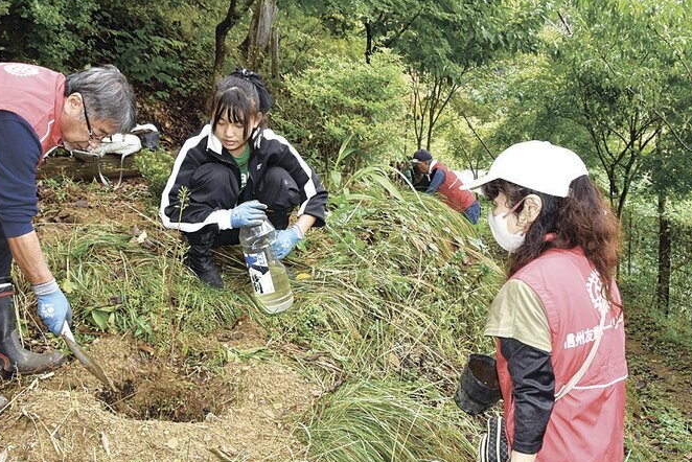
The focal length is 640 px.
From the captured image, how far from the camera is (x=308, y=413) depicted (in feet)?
9.50

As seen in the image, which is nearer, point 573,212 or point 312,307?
point 573,212

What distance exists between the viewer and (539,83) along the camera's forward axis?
8.30 meters

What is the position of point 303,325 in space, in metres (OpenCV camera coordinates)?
(-0.24, 0.55, 3.69)

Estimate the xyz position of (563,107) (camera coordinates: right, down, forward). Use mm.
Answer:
(2774, -1569, 8234)

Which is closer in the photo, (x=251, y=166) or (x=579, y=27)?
(x=251, y=166)

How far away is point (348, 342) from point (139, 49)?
15.6ft

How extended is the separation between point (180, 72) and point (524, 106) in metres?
4.35

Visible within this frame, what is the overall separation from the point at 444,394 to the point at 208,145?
1.95m

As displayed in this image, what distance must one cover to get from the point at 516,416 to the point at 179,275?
2.47m

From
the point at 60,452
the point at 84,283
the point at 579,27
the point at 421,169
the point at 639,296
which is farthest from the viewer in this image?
the point at 639,296

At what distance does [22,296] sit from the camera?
3.43 m

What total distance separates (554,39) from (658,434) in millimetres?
5049

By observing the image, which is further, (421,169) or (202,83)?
(202,83)

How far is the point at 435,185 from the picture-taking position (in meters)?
6.09

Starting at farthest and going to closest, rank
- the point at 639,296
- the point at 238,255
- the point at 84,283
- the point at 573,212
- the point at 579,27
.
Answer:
1. the point at 639,296
2. the point at 579,27
3. the point at 238,255
4. the point at 84,283
5. the point at 573,212

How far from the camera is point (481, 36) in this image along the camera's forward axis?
6664mm

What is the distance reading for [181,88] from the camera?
743 centimetres

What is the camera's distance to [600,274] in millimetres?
1982

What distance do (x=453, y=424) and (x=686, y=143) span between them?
523cm

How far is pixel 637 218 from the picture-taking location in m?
9.81

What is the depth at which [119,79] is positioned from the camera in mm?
2606

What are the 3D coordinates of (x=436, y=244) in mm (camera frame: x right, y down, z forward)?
(688, 102, 4884)
